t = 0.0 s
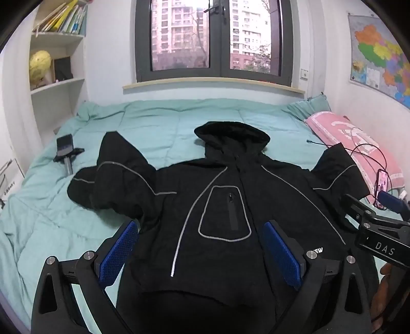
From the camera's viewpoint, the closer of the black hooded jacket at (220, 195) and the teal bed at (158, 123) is the black hooded jacket.
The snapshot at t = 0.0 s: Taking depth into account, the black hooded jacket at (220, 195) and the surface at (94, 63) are 1.301 m apart.
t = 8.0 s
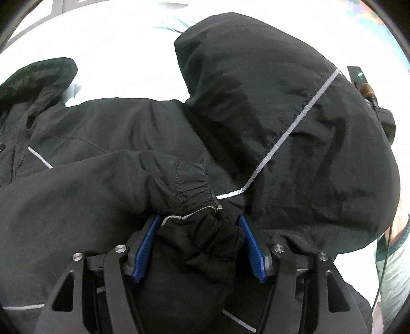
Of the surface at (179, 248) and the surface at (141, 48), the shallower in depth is the surface at (179, 248).
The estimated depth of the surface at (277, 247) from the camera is 0.074 m.
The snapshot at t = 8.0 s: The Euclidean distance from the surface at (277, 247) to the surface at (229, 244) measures 0.030 m.
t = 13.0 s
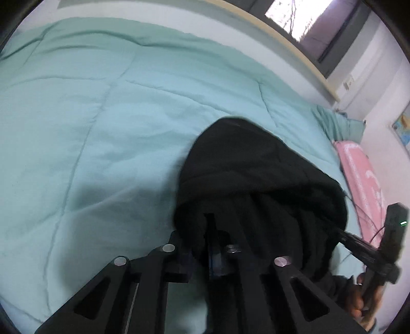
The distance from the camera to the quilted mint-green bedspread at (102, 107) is 0.159 m.
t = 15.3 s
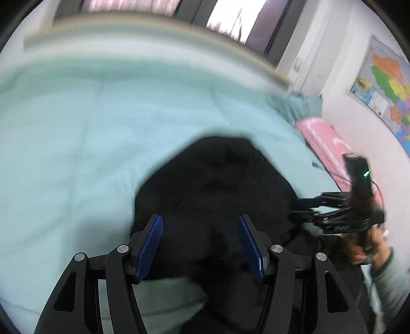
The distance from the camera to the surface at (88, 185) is 0.159 m.
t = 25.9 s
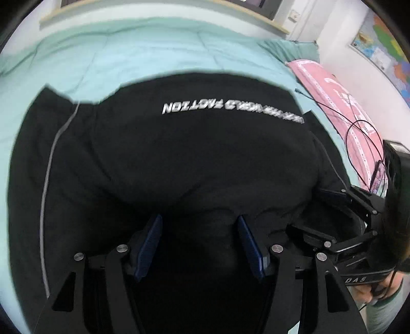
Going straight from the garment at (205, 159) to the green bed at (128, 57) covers 0.369 m.
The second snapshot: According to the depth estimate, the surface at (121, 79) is 0.228 m from the camera.
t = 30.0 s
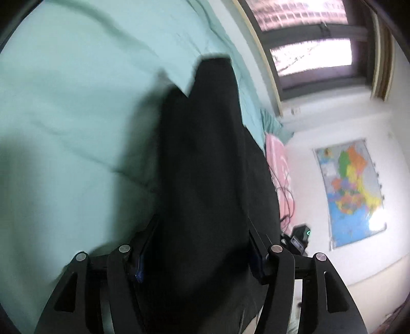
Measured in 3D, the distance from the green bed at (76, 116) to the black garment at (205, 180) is 0.098 m.
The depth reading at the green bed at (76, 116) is 0.077 m.
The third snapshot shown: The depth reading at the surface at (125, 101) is 0.181 m.
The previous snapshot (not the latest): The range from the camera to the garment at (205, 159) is 0.117 m.
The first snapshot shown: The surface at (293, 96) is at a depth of 1.001 m.
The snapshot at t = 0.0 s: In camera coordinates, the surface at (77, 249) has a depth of 0.269 m.
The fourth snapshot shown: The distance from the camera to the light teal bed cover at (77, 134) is 0.193 m.
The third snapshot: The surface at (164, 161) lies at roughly 0.168 m from the camera.
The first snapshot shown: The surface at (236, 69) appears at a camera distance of 1.003 m.
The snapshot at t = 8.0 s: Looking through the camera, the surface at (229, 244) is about 0.091 m away.
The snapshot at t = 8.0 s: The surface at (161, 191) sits 0.110 m from the camera.
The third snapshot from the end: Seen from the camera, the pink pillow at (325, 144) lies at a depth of 0.569 m.
